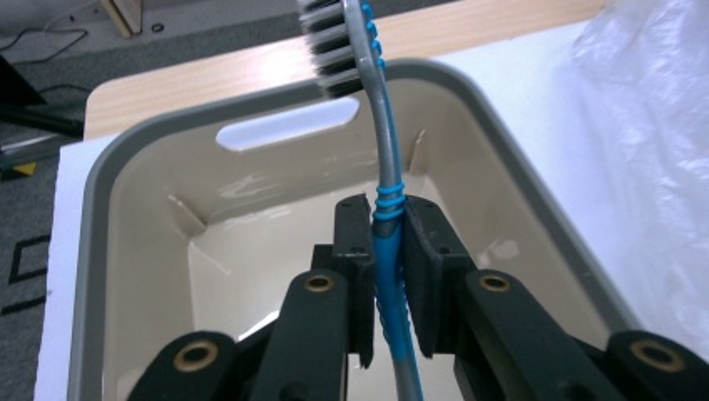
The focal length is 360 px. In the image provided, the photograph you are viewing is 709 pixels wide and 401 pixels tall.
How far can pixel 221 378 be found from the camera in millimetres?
50

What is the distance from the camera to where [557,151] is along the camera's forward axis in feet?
0.890

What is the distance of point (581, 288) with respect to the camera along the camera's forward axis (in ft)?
0.471

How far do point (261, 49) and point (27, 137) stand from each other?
1.170 metres

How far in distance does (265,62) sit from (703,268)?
0.376 m

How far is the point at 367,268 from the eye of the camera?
0.240ft

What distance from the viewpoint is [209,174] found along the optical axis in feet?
0.702

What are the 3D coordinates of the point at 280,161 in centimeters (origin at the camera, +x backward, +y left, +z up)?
(-22.7, 4.5, 2.4)

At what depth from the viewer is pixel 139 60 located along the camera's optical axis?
1.349 m

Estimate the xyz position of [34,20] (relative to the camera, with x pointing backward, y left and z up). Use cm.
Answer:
(-147.6, 130.3, 73.5)

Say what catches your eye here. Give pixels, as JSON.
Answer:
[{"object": "toothbrush", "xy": [380, 151]}]

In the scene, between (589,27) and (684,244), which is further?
(589,27)

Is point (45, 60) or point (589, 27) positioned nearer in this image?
point (589, 27)

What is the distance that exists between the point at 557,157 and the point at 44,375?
1.174 ft

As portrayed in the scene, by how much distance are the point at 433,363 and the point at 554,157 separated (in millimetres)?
175

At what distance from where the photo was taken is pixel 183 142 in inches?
7.49

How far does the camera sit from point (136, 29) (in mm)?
1421

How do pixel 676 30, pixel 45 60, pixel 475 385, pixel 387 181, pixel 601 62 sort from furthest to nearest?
1. pixel 45 60
2. pixel 601 62
3. pixel 676 30
4. pixel 387 181
5. pixel 475 385
